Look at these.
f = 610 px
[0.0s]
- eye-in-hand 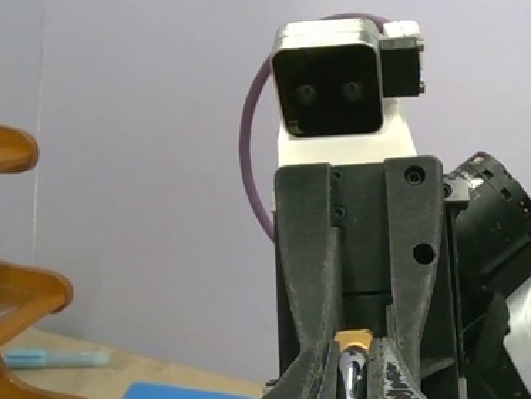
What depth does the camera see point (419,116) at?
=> Approx. 71.8 centimeters.
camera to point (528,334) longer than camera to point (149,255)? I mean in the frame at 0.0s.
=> No.
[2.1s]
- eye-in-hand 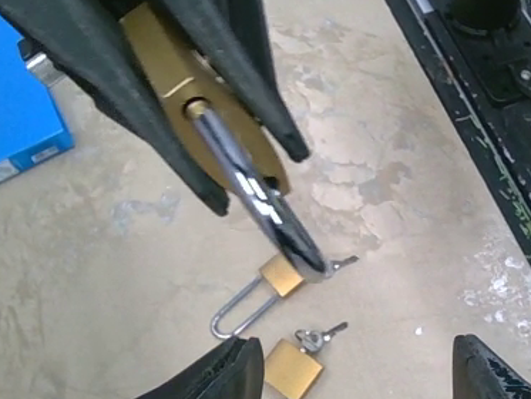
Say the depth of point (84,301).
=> Approx. 49.1 centimeters.
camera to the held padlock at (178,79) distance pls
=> Approx. 14.9 centimeters.
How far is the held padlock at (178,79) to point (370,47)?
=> Approx. 45.3 centimeters.
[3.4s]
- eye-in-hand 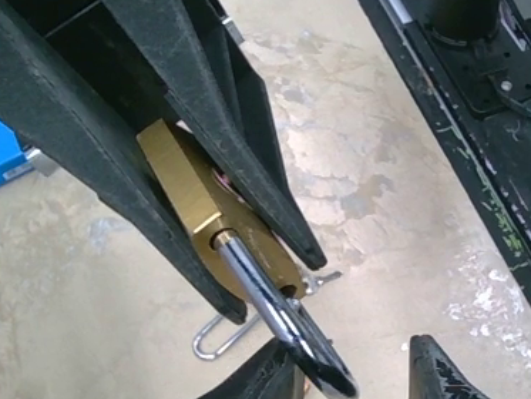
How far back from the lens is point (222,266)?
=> Approx. 15.0 centimeters.
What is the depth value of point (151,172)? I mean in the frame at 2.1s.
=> Approx. 54.4 centimeters.
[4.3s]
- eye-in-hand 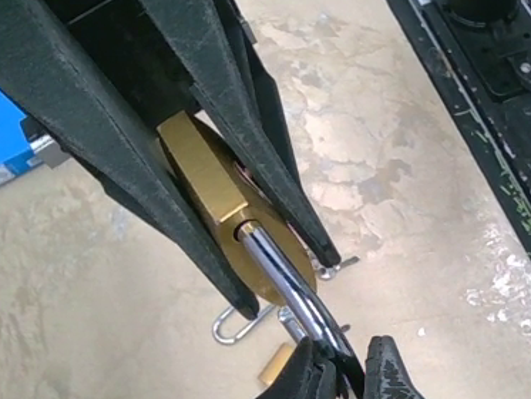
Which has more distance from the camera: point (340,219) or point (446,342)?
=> Point (340,219).
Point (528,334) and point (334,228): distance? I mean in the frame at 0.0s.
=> Approx. 16.4 centimeters.
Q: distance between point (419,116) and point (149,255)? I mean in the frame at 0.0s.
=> Approx. 40.0 centimeters.
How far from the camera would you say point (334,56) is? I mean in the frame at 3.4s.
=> Approx. 57.5 centimeters.
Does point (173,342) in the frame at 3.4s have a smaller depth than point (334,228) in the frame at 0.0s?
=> No.
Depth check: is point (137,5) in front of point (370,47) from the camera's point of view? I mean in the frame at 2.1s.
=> Yes.
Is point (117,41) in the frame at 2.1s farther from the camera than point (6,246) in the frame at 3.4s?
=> No.
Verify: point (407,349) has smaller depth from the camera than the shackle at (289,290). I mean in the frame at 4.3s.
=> No.
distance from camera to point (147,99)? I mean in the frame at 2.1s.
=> Approx. 16.1 centimeters.
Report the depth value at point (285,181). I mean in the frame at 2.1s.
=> Approx. 16.4 centimeters.
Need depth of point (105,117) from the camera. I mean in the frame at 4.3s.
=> Approx. 15.5 centimeters.
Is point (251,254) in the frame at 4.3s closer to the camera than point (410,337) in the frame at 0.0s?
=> Yes.
